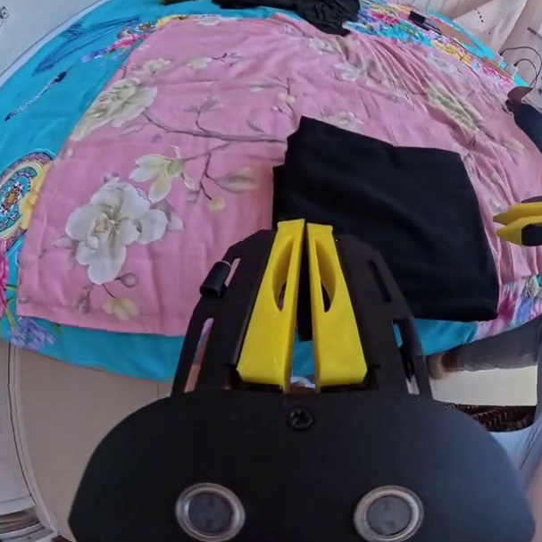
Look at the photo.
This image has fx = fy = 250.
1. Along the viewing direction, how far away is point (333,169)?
29.4 centimetres.
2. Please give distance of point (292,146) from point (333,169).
6.5 centimetres.
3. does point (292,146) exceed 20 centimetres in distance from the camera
Yes.
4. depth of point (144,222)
28.0 centimetres.
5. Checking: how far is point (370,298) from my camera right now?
8.1 centimetres.
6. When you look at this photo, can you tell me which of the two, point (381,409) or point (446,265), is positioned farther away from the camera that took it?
Point (446,265).
